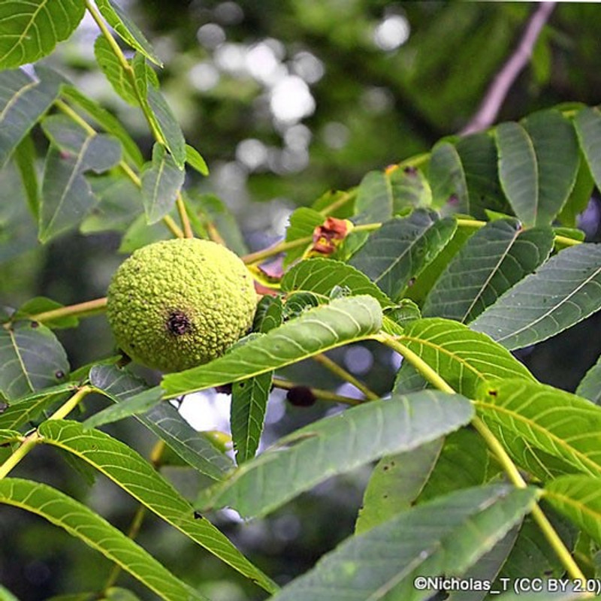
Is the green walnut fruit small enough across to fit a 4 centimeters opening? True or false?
False
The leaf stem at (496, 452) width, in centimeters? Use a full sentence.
A gripper closing on the leaf stem at (496, 452) needs an opening of about 0.3 centimeters.
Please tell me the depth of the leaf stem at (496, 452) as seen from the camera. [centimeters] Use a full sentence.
Looking through the camera, the leaf stem at (496, 452) is about 41.5 centimeters away.
